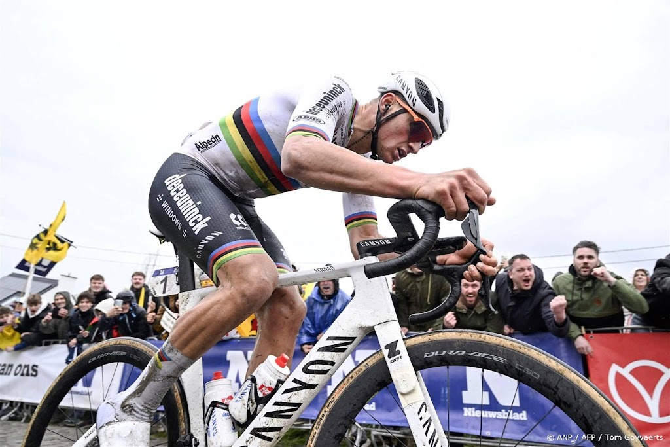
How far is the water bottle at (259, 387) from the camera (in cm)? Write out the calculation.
Edge pixels: (287, 355), (233, 421)
True size: about 36.4 cm
Size in the image = sqrt((287 - 233)^2 + (421 - 355)^2) = 85 px
Focal length: about 470 px
Depth = focal length * true size / size in the image = 470 * 36.4 / 85 = 201.3 cm
